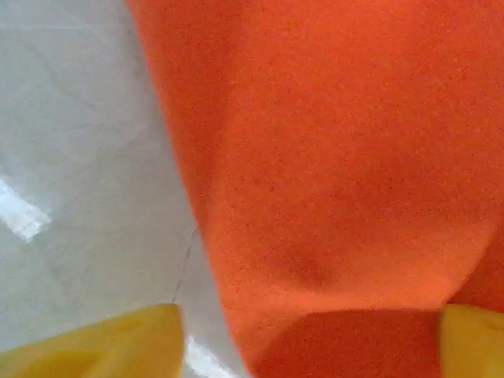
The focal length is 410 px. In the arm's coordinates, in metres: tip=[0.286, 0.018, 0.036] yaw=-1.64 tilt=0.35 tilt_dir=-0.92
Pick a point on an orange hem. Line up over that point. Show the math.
Orange hem: pixel (335, 359)
Going straight down, the gripper lands at: (311, 326)
Gap right in the image: about 0.005 m
Gap up in the image: about -0.008 m
Image right, in the arm's axes = (cos(yaw), sin(yaw)) = (cos(-1.64), sin(-1.64)) = (-0.069, -0.998)
Image up, in the arm's axes = (-sin(yaw), cos(yaw)) = (0.998, -0.069)
Move = gap right * image right + gap up * image up = 0.005 * (-0.069, -0.998) + (-0.008) * (0.998, -0.069) = (-0.008, -0.004) m
Goal = tip + move = (0.286, 0.018) + (-0.008, -0.004) = (0.278, 0.014) m
Length of the move = sqrt((-0.008)^2 + (-0.004)^2) = 0.009 m
Lined up already (within 0.02 m)? 0.009 < 0.02, so yes
